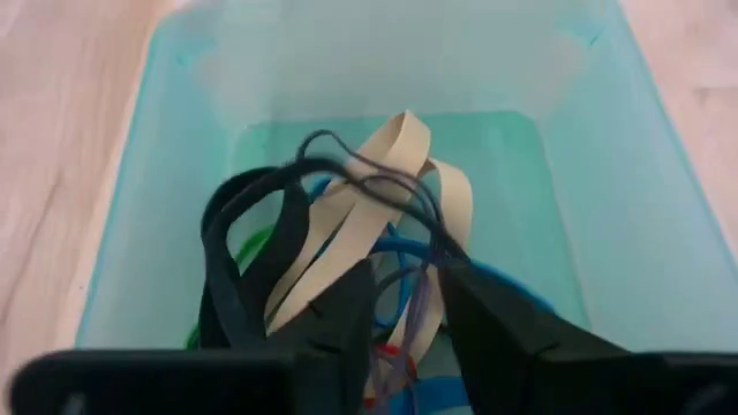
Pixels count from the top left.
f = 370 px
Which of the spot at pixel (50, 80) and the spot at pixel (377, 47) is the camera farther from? the spot at pixel (50, 80)
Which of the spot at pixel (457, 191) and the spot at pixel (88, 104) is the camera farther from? the spot at pixel (88, 104)
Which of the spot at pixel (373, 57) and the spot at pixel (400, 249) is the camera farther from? the spot at pixel (373, 57)
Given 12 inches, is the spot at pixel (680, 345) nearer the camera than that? yep
